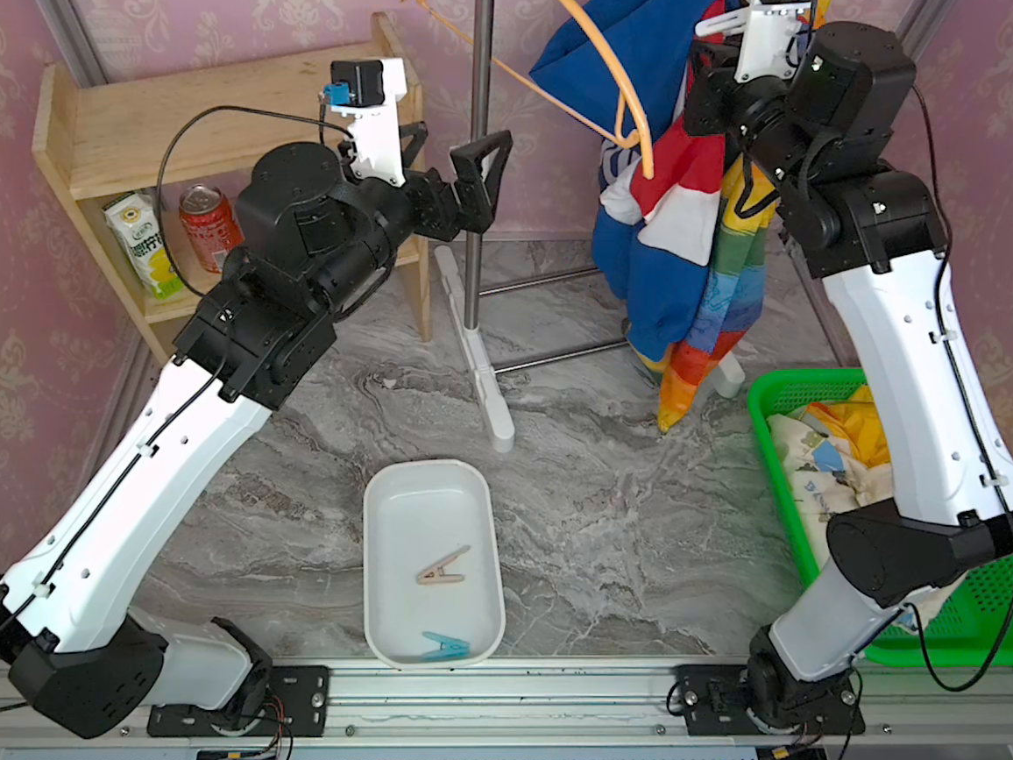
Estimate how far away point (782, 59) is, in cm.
52.9
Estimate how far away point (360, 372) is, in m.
1.044
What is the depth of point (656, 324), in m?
0.797
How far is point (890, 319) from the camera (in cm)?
44.2
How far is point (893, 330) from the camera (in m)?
0.442
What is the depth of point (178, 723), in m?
0.740
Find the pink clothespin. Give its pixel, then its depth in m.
(435, 574), 0.838 m
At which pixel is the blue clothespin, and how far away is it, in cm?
(447, 649), 78.8 cm
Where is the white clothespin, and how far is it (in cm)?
(388, 568), 85.2 cm
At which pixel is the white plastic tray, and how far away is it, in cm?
(434, 560), 85.2 cm
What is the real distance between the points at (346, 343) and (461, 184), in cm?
63.6
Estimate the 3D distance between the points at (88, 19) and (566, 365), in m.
0.878
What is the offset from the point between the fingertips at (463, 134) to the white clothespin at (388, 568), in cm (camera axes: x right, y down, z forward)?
-9.2, 49.7, 28.2
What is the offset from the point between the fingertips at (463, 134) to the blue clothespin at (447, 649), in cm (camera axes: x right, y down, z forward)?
-1.5, 56.8, 21.9
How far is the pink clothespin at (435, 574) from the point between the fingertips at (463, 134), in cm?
56.7
